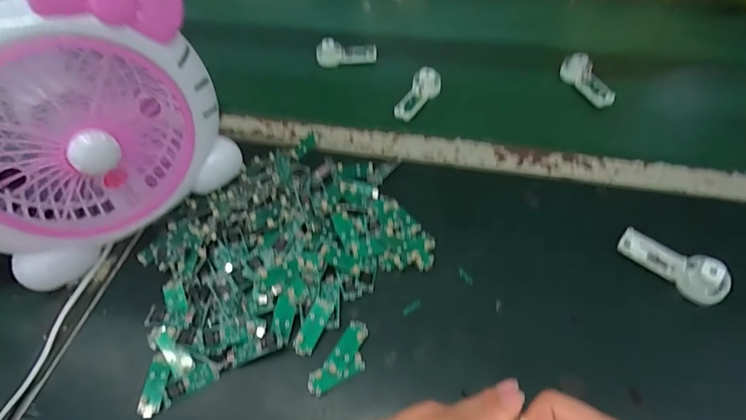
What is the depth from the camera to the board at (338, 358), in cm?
38.1
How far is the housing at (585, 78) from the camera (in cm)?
58.4
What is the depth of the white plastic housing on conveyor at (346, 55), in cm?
66.5
